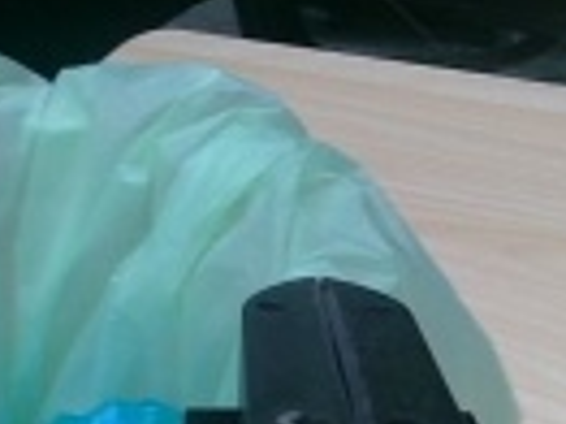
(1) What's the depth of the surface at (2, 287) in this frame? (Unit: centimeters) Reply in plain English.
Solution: Looking through the camera, the surface at (2, 287) is about 18.9 cm away.
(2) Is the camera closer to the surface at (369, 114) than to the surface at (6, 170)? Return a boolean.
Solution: false
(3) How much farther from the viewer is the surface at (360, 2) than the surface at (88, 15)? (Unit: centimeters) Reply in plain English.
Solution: The surface at (360, 2) is farther from the camera than the surface at (88, 15) by 32.6 cm.
